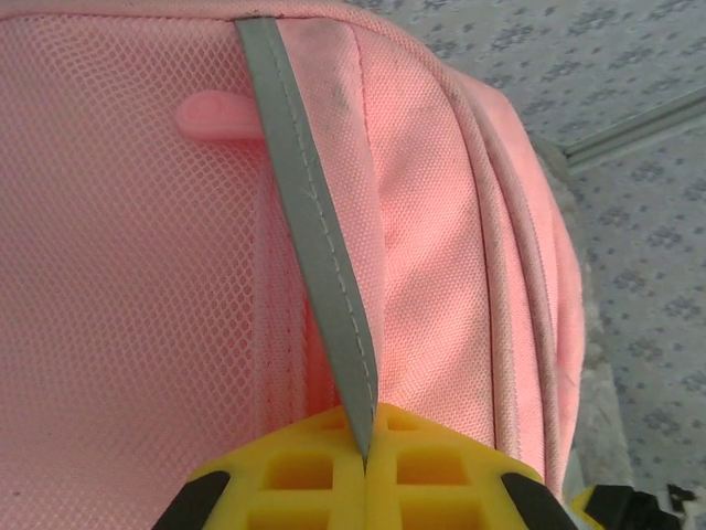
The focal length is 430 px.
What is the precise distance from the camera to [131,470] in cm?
9.4

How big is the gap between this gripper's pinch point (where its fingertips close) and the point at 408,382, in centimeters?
2.0

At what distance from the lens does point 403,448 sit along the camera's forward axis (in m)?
0.07

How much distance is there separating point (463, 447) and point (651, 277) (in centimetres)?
79.7

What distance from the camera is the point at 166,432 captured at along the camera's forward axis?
0.312ft

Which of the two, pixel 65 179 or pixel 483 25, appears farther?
pixel 483 25

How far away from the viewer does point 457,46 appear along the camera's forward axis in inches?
19.83

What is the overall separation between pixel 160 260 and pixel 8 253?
1.36 inches

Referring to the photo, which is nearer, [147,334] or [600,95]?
[147,334]

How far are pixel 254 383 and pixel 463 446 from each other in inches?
1.87

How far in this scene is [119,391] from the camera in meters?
0.10

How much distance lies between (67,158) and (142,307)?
40 mm

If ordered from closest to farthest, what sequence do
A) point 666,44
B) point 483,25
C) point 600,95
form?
point 483,25 < point 666,44 < point 600,95

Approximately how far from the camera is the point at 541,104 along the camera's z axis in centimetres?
64.6

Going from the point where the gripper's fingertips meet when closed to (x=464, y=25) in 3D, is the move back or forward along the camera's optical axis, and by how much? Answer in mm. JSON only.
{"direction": "forward", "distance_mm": 380}

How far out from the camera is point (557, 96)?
630 mm

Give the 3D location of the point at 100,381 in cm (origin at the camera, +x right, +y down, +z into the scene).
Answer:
(-5.7, 2.6, 9.6)

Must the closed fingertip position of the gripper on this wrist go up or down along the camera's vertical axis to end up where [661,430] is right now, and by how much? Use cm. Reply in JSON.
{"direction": "down", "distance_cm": 22.9}

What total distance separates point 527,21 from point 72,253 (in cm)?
52.7

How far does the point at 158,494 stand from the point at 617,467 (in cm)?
72.7

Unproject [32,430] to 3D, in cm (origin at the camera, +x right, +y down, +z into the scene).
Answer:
(-7.1, 3.6, 9.3)

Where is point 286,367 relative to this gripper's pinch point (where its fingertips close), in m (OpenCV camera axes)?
(-0.017, -0.013, 0.001)

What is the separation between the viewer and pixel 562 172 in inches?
29.28

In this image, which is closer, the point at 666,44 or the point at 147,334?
the point at 147,334

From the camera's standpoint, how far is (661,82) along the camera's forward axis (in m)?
0.62

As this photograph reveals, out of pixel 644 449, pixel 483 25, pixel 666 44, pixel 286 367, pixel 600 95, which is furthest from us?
pixel 644 449

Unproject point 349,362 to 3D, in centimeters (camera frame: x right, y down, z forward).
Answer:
(-0.2, 1.7, 7.4)
